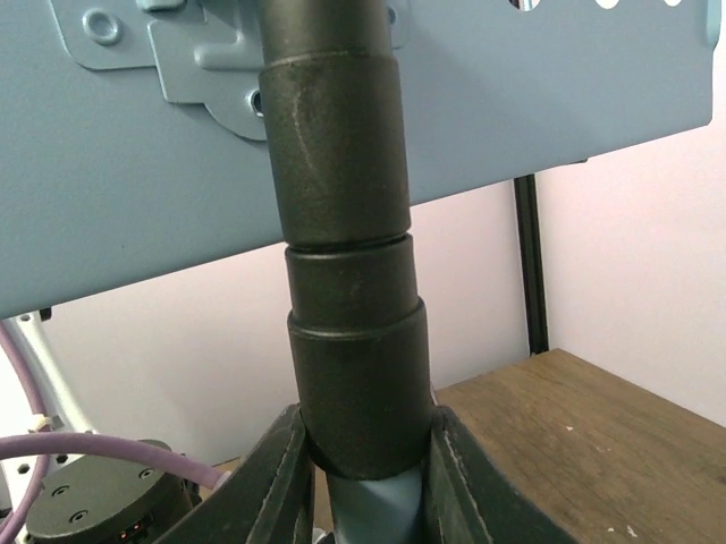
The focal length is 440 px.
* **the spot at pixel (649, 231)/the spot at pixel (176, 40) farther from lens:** The spot at pixel (649, 231).
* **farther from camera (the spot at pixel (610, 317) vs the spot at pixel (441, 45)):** The spot at pixel (610, 317).
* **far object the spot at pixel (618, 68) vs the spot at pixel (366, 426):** The spot at pixel (618, 68).
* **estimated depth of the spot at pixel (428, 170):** 3.9 inches.
